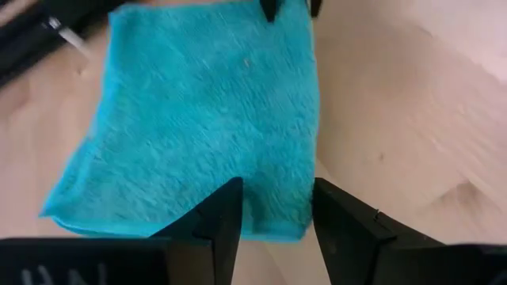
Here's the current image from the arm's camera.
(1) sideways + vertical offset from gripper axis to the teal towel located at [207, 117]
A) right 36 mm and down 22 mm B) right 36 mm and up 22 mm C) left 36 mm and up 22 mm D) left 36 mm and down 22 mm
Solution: C
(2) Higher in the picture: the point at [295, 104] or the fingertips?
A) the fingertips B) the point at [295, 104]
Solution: B
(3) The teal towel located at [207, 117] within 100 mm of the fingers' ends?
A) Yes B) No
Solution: A
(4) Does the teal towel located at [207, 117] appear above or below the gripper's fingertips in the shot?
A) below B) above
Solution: B
